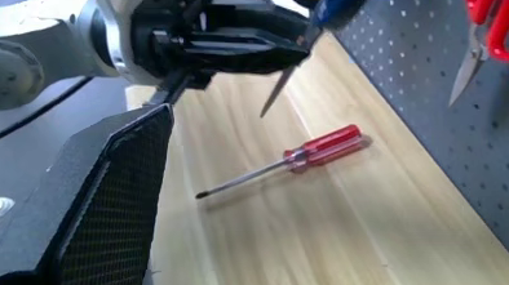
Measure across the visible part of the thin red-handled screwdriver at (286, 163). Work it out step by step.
Actual size ≈ 18.1 cm
Edge pixels: (195, 198), (363, 134)
Apparent size = √((363 − 195)² + (198 − 134)²) = 180 px
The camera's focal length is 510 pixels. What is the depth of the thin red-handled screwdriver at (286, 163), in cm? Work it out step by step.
Distance = focal length × actual size / apparent size = 510 × 18.1 / 180 = 51.3 cm
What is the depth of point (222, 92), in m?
0.617
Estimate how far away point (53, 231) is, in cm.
6.0
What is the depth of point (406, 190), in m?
0.476
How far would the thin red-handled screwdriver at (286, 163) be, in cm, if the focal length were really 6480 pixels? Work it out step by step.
Distance = focal length × actual size / apparent size = 6480 × 18.1 / 180 = 651.6 cm
